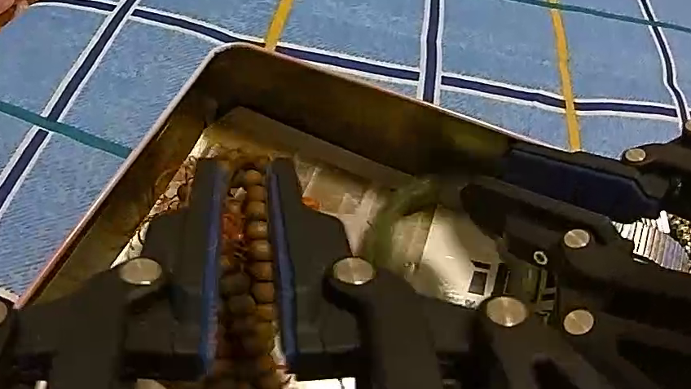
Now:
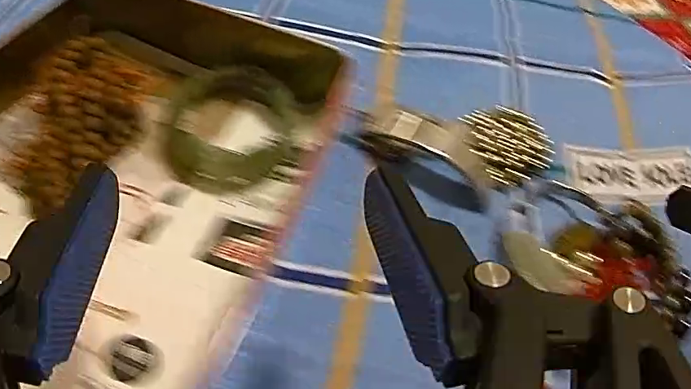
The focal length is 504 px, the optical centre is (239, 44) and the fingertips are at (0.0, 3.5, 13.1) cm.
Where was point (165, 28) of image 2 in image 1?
[322, 107]
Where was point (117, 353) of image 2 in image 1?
out of view
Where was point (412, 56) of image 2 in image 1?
[592, 116]
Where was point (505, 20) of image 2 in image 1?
[663, 58]
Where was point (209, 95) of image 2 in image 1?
[407, 213]
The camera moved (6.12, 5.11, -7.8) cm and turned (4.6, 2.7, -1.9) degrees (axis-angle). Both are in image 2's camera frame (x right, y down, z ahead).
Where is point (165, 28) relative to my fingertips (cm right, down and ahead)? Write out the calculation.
Match in image 1: (322, 107)
Lens distortion: small
With the camera's turn undone = (322, 107) rotated by (-4.6, -2.7, 1.9) degrees = (296, 150)
Shift in x = 296 - 165 = 131 px
Pixels from centre = 296 - 239 = 57 px
Depth = (focal length * move right - pixels from centre * move ahead) / shift = (504 * 6.12 - 57 * (-7.8)) / 131 = (3084.48 - (-444.6)) / 131 = 3529.08 / 131 = 26.9 cm
Right of the camera = (x - centre x) * depth / focal length = (165 - 239) * 26.9 / 504 = -3.9 cm
Down from the camera = (y - centre y) * depth / focal length = (28 - 44) * 26.9 / 504 = -0.9 cm
From the fingertips = (right, down, depth) - fingertips = (-3.9, -0.9, 26.9) - (0.0, 3.5, 13.1) = (-3.9, -4.4, 13.8) cm
Between the fingers? no
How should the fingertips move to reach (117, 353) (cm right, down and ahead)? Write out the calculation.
Match in image 1: out of view, so can't triangulate
Depth ≈ 14.9 cm
Right of the camera ≈ -4.3 cm
Down from the camera ≈ 10.8 cm
From the fingertips = (right, down, depth) - fingertips = (-4.3, 10.8, 14.9) - (0.0, 3.5, 13.1) = (-4.3, 7.3, 1.8) cm
Between the fingers? no
